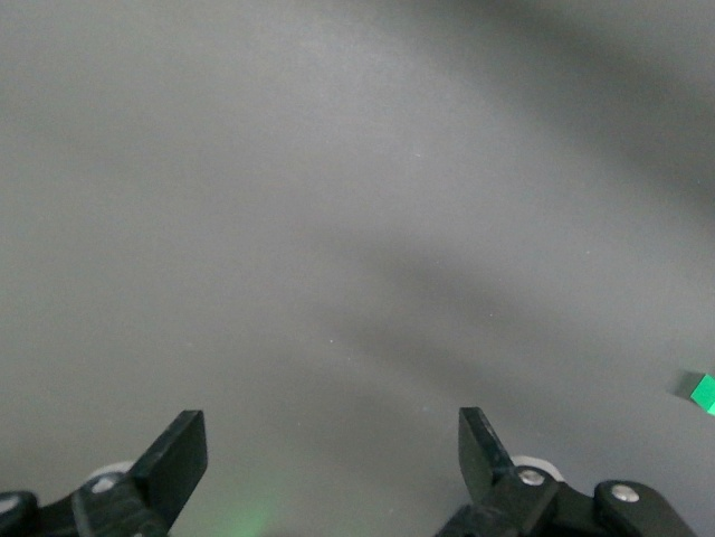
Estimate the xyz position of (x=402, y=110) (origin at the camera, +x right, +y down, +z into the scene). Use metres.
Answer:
(0.048, -0.189, 0.501)

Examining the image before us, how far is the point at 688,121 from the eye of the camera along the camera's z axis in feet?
1.524

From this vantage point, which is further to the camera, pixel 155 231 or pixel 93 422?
pixel 93 422

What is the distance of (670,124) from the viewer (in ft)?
1.534

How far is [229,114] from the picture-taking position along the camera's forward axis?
0.528 metres

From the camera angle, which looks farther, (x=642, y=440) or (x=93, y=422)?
(x=93, y=422)

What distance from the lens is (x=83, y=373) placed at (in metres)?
0.655

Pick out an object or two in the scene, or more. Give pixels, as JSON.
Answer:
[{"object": "green cube", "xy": [702, 391]}]

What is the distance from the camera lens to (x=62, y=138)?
1.851 ft

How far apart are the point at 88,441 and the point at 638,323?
821 mm

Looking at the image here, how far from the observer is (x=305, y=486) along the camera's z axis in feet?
2.144

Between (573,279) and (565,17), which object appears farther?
(573,279)

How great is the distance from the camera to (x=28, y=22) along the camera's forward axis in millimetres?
532

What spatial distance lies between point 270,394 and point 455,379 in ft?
0.855

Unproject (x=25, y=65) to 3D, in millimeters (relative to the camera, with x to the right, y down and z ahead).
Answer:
(-427, -264, 547)

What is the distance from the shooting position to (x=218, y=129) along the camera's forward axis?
0.534 meters

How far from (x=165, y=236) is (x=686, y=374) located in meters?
0.692

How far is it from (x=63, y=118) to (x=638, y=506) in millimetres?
692
